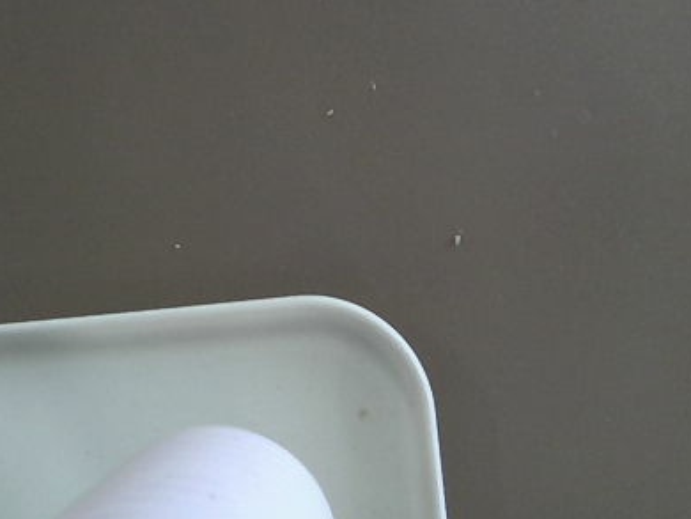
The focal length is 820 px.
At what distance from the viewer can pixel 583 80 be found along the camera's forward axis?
24.1 cm

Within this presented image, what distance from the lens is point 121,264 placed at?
252mm

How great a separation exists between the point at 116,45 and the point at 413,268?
0.381ft

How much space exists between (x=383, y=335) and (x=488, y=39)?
0.09 meters

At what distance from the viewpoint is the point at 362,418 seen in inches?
9.66

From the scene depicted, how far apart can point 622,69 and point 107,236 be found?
0.16 meters

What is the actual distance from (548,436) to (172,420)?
111 millimetres

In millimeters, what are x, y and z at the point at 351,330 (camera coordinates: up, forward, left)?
(-21, 242, -2)

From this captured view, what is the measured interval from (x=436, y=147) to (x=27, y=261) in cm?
13.3

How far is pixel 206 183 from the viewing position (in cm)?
25.0

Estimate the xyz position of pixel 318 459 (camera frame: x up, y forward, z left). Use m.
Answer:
(-0.059, 0.247, 0.008)

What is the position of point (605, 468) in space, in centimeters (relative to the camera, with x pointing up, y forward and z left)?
(-5.9, 24.2, -7.3)

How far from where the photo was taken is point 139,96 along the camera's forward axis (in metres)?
0.25

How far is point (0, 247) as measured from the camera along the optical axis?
0.837ft

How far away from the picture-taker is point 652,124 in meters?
0.24

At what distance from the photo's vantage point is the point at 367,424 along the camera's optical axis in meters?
0.24

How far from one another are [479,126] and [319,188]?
5.0cm

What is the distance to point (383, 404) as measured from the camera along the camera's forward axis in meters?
0.24
